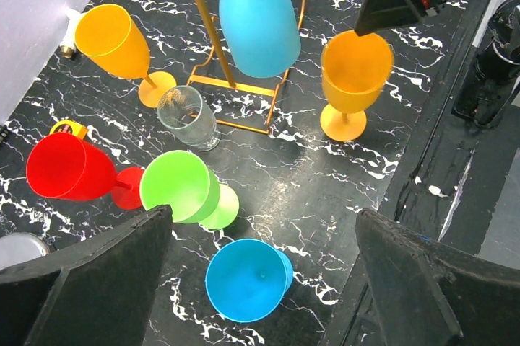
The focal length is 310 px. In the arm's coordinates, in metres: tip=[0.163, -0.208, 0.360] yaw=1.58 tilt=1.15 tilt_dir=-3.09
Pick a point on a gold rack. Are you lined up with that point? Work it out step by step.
Gold rack: at (227, 83)
Spot straight below the gripper: (290, 248)
Error right in the picture: about -0.096 m
Error up in the picture: about 0.260 m
Picture right, in the arm's axes = (cos(yaw), sin(yaw)) = (cos(1.58), sin(1.58)) = (-0.009, 1.000)
Picture up, in the arm's axes = (-sin(yaw), cos(yaw)) = (-1.000, -0.009)
Move = error right * picture right + error up * picture up = -0.096 * (-0.009, 1.000) + 0.260 * (-1.000, -0.009) = (-0.259, -0.098) m
New position = tip + move = (0.163, -0.208) + (-0.259, -0.098) = (-0.096, -0.306) m
Distance to move = sqrt((-0.259)^2 + (-0.098)^2) = 0.277 m
Lined up (within 0.02 m)? 0.277 >= 0.02, so no
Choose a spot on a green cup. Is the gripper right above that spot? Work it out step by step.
Green cup: at (180, 184)
Spot straight below the gripper: (290, 248)
Error right in the picture: about -0.137 m
Error up in the picture: about 0.076 m
Picture right, in the arm's axes = (cos(yaw), sin(yaw)) = (cos(1.58), sin(1.58)) = (-0.009, 1.000)
Picture up, in the arm's axes = (-sin(yaw), cos(yaw)) = (-1.000, -0.009)
Move = error right * picture right + error up * picture up = -0.137 * (-0.009, 1.000) + 0.076 * (-1.000, -0.009) = (-0.075, -0.138) m
New position = tip + move = (0.163, -0.208) + (-0.075, -0.138) = (0.088, -0.346) m
Distance to move = sqrt((-0.075)^2 + (-0.138)^2) = 0.157 m
Lined up (within 0.02 m)? 0.157 >= 0.02, so no
